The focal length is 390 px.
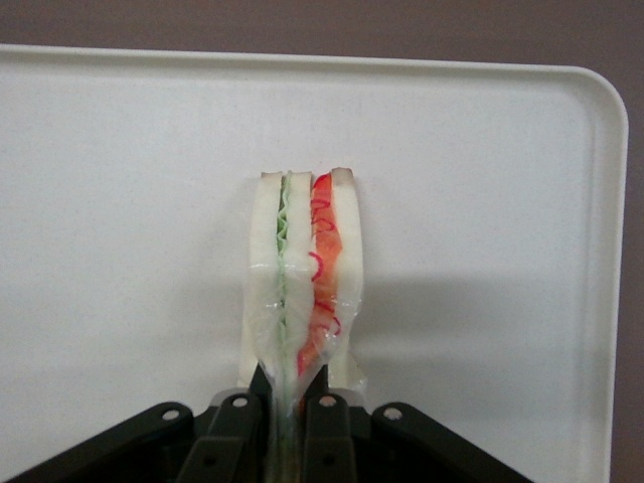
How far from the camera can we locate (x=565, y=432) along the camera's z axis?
0.748ft

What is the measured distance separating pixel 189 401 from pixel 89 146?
5.68 inches

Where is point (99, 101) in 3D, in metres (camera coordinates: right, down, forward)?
(-0.115, -0.075, 0.198)

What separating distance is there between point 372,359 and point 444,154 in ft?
0.394

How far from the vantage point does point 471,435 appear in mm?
224

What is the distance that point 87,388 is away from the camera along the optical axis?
205 millimetres

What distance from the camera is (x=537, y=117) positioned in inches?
8.52

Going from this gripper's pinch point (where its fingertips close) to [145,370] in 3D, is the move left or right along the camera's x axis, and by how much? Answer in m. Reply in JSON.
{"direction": "left", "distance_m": 0.084}

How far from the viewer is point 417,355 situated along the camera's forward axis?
21.9 centimetres

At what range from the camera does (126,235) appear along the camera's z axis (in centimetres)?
20.3

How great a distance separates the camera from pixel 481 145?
0.215 metres

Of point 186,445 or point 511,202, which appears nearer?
point 186,445

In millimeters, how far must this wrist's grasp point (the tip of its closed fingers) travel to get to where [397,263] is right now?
86

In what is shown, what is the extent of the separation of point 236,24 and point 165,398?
202 mm

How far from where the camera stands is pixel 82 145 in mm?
199

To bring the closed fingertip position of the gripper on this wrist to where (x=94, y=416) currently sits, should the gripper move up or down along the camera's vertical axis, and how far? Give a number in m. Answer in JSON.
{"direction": "down", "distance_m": 0.038}

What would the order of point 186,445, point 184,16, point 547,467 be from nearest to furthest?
point 186,445 → point 184,16 → point 547,467

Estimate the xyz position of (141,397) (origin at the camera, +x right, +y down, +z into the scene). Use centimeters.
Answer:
(-9.8, 8.1, 20.8)

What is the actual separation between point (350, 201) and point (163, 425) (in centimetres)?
10.7

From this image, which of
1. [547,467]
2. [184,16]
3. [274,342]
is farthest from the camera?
[547,467]

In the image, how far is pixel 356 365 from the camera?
0.196 metres

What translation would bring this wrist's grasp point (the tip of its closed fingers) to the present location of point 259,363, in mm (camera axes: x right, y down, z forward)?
(-12, -10, -21)

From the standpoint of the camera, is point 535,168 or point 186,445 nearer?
point 186,445

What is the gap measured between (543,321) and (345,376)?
0.138 metres

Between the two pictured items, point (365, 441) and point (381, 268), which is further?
point (381, 268)

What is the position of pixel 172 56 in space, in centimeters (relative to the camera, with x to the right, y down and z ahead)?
(-7.7, -9.6, 19.6)

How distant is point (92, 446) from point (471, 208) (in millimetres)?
197
